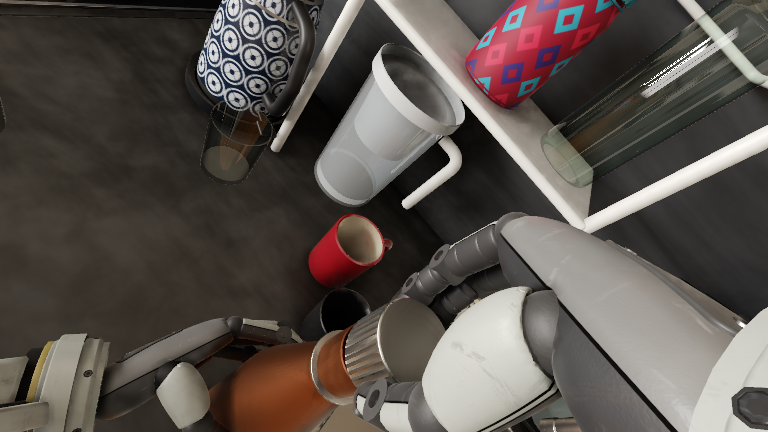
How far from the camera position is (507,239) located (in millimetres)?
99

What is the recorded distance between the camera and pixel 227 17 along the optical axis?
0.45m

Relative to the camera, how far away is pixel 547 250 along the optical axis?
0.268ft

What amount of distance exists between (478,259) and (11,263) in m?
0.42

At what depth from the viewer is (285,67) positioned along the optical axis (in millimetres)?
488

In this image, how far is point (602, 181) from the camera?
0.50 meters

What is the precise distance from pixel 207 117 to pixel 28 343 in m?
0.35

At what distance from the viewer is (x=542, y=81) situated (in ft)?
1.20

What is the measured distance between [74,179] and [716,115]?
755 mm

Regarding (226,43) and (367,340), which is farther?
(226,43)

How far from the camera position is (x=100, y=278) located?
13.49 inches

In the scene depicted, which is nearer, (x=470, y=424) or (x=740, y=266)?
(x=470, y=424)

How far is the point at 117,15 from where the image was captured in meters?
0.52

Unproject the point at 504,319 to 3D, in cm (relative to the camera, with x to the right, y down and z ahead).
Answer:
(2.6, 2.2, 7.2)

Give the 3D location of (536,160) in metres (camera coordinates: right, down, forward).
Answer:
(0.168, -0.061, 0.370)

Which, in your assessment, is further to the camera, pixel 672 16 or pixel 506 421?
pixel 672 16

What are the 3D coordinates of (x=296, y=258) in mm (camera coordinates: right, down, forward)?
(-126, 61, 483)

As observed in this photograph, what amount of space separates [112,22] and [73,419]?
0.57m

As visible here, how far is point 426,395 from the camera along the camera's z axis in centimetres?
8.4

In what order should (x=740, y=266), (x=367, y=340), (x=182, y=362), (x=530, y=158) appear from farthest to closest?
(x=740, y=266) > (x=530, y=158) > (x=182, y=362) > (x=367, y=340)

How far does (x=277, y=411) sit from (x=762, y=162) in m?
0.59

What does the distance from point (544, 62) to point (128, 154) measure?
497 mm

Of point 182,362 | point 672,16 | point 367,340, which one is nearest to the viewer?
point 367,340
